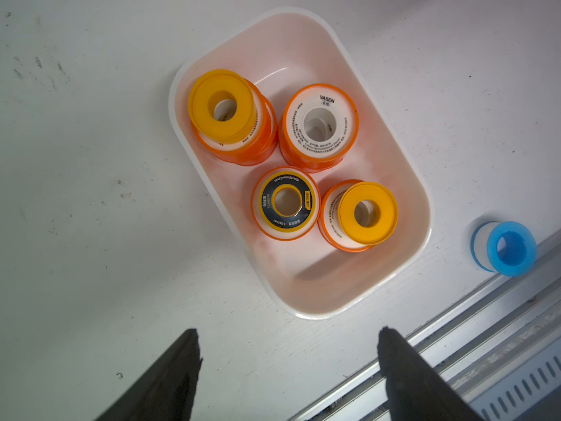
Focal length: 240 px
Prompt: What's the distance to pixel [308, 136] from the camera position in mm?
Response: approx. 238 millimeters

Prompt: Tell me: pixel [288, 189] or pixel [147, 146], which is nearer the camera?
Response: pixel [288, 189]

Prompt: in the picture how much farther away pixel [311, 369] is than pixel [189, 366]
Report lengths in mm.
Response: approx. 170 millimeters

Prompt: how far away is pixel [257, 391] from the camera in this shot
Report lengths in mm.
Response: approx. 260 millimeters

